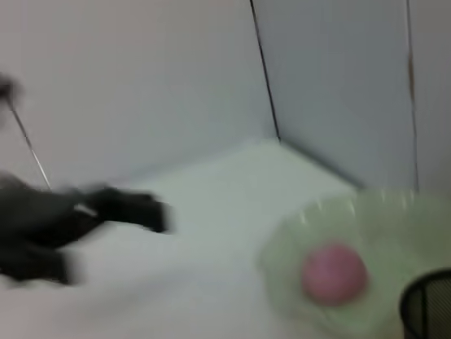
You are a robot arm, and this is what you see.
Q1. If a printed copy of the photo were rotated by 180 degrees once, where would the peach be, left or right?
Options: right | left
A1. left

Q2. To put the peach at the image centre by turning the camera, should the camera turn left or right?
Options: right | left
A2. right

